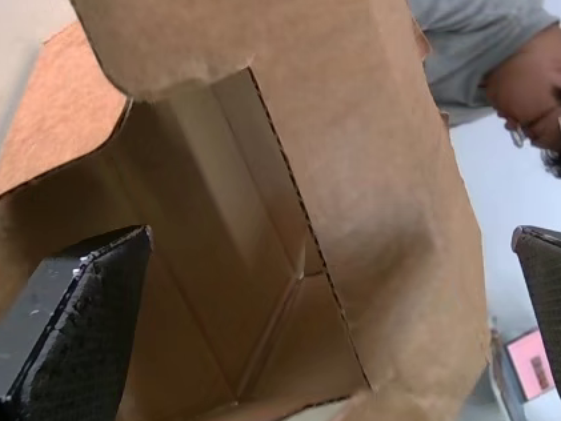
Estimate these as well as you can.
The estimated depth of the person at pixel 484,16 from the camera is 31.8 inches.
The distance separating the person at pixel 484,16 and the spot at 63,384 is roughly 34.8 inches.
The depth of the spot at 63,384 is 2.5 inches.
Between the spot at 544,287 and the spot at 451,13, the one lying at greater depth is the spot at 451,13.
